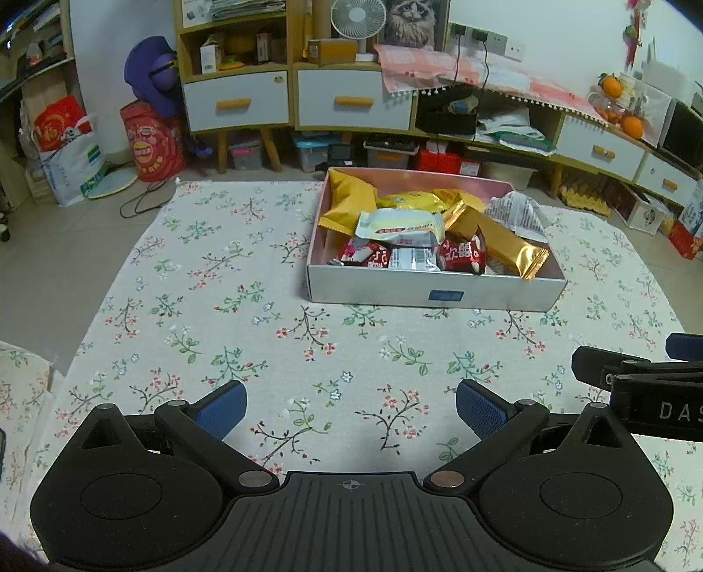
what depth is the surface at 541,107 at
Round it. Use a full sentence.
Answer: The surface at 541,107 is at a depth of 35 in.
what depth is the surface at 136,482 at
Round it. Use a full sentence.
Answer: The surface at 136,482 is at a depth of 2 in.
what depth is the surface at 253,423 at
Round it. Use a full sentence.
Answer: The surface at 253,423 is at a depth of 9 in.
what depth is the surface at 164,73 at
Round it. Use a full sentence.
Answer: The surface at 164,73 is at a depth of 31 in.
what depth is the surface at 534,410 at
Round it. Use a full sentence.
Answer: The surface at 534,410 is at a depth of 3 in.
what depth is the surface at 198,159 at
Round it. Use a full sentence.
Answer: The surface at 198,159 is at a depth of 45 in.
